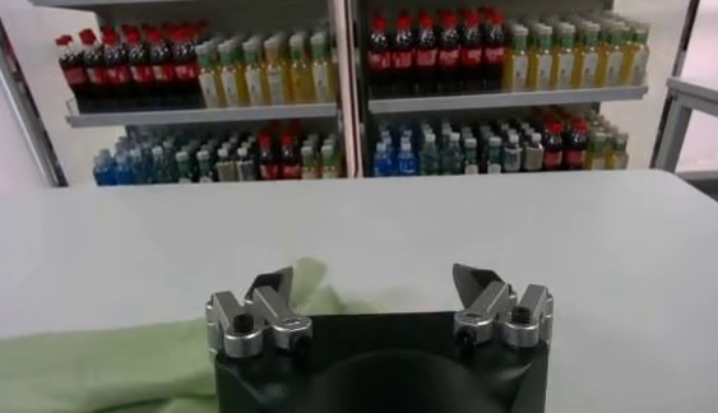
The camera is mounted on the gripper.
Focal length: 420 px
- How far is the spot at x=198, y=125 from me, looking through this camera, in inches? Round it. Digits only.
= 63
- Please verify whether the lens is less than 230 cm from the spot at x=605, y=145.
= Yes.
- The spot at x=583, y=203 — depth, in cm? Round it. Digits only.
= 48
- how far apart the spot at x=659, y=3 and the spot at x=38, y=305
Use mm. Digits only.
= 1746
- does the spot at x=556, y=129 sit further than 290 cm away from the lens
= No.
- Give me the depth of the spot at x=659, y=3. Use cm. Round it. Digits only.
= 131
